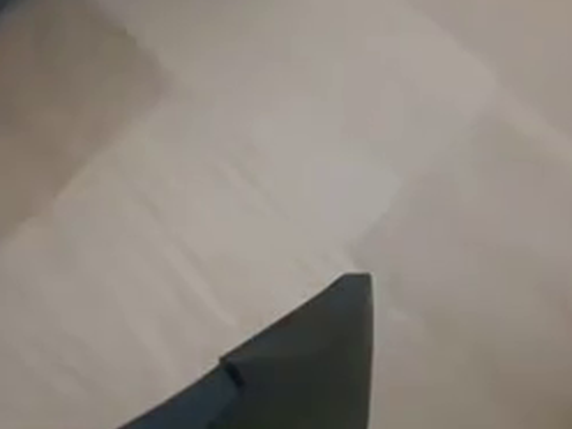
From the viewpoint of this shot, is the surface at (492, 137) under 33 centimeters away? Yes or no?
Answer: Yes.
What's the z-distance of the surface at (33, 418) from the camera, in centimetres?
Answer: 15.5 centimeters.
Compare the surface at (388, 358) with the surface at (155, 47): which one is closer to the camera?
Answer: The surface at (388, 358).
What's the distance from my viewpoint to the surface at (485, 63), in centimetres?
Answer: 15.6 centimeters.
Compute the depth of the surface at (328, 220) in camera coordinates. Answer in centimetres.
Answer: 15.4 centimeters.
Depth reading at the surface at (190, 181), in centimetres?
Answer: 16.1 centimeters.
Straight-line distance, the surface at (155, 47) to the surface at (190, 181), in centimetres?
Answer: 3.2 centimeters.
